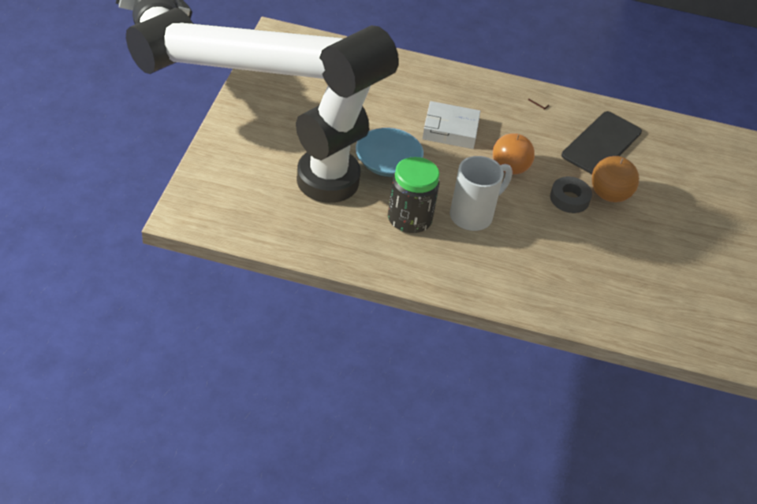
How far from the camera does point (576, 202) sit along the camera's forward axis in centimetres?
176.9

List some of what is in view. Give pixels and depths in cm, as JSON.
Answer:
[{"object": "mug", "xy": [476, 198], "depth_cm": 168.0}, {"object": "box", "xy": [451, 124], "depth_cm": 185.6}]

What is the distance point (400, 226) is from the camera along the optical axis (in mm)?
1702

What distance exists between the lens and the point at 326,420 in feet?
7.827

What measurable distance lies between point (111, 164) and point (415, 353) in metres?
0.947

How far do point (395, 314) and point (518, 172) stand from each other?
865 millimetres

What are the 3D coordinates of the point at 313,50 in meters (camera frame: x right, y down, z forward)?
(-0.091, -0.283, 1.556)

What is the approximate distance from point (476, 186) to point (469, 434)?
886 millimetres

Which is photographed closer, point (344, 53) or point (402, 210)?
point (344, 53)

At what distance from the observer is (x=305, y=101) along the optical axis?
6.238 feet

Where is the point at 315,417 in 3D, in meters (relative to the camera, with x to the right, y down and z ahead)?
(-0.136, 0.357, 2.387)

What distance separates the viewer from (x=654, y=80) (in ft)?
10.831

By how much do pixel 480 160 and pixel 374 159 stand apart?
195 millimetres

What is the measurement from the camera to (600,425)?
244.4cm

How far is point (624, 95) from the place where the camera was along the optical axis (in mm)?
3239

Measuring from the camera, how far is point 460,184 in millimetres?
1682

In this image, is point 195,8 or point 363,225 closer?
point 363,225

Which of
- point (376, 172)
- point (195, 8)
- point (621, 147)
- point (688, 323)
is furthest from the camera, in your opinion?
point (195, 8)
